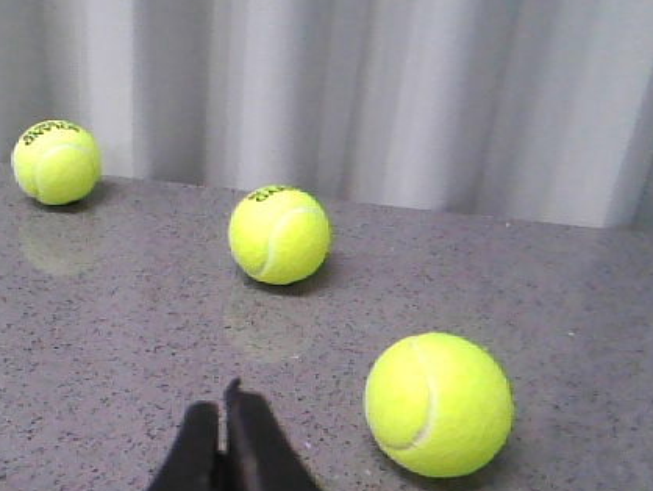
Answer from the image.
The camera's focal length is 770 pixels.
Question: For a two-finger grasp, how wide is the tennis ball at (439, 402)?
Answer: That'd be about 6.6 cm.

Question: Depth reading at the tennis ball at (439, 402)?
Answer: It's about 34.4 cm away.

